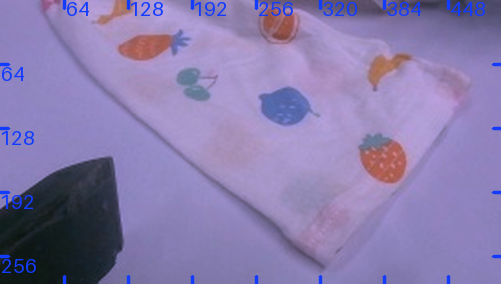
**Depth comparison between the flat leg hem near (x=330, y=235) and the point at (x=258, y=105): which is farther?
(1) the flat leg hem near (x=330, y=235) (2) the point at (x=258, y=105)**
(2)

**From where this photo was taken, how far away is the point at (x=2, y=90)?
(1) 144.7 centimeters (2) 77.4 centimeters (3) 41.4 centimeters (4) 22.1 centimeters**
(4)

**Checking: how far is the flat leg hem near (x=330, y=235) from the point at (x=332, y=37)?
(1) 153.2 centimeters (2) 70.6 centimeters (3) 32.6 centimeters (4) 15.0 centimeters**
(4)

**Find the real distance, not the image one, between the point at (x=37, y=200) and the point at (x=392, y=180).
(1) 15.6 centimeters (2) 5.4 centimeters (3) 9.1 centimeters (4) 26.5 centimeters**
(1)

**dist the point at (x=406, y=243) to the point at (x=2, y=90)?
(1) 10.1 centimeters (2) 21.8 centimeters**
(2)

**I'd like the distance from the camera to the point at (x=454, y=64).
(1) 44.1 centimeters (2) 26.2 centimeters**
(2)

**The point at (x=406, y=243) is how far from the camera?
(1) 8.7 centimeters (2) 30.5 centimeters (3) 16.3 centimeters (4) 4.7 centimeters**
(3)

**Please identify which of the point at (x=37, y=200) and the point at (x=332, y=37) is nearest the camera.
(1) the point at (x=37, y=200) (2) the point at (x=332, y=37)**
(1)

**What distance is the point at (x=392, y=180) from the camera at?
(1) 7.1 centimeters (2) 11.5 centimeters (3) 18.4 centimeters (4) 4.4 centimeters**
(3)

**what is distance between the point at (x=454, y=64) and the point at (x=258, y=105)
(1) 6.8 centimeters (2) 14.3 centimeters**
(2)

